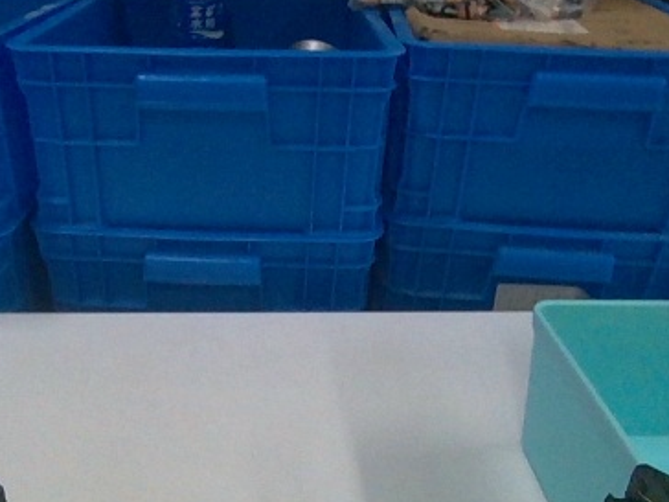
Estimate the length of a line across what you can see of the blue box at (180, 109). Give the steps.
Real size ≈ 29.0 cm
Edge pixels: (30, 109), (386, 109)
Size in the image = 386 - 30 = 356 px
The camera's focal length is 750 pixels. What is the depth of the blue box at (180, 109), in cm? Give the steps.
Depth = focal length * real size / size in the image = 750 * 29.0 / 356 = 61.1 cm
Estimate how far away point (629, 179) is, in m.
0.65
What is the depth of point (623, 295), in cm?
70.4
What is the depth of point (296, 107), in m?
0.60
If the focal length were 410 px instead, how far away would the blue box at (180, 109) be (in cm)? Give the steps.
Depth = focal length * real size / size in the image = 410 * 29.0 / 356 = 33.4 cm
